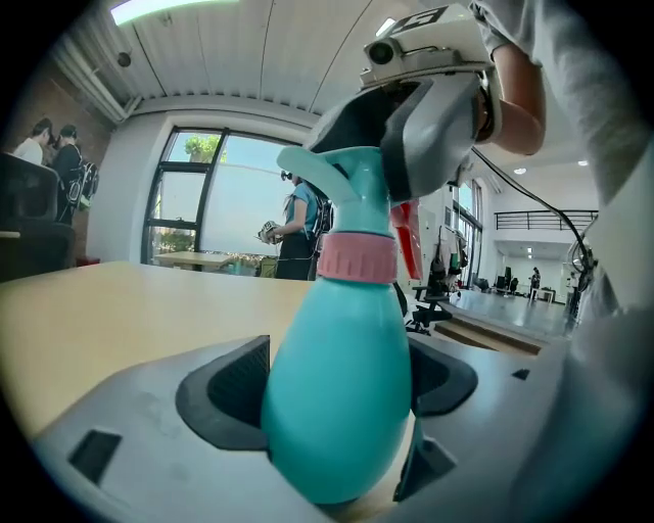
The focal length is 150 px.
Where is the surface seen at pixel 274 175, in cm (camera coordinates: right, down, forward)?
(-84.9, -130.9, 210.4)

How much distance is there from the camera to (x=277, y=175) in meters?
2.12

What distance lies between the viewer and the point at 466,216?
163.92 inches

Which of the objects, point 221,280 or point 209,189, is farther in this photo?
point 209,189

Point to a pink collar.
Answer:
[357, 258]

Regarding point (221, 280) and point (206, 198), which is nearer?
point (221, 280)

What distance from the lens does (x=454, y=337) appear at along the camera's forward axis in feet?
5.88

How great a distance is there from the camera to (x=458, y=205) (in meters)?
3.86

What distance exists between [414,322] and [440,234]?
7.749ft

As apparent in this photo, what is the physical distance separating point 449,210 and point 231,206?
183.27 inches

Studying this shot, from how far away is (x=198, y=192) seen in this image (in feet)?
5.55

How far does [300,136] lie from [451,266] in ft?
12.12

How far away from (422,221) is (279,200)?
2.26 m

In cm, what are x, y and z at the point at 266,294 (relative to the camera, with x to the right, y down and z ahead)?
(-20.3, 10.8, 46.5)

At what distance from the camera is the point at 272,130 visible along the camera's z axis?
1.78 metres

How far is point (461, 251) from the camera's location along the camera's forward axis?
9.418 ft

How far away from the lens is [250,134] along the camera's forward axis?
5.962 ft

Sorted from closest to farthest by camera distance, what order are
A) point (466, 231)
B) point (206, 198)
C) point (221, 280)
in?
1. point (221, 280)
2. point (206, 198)
3. point (466, 231)
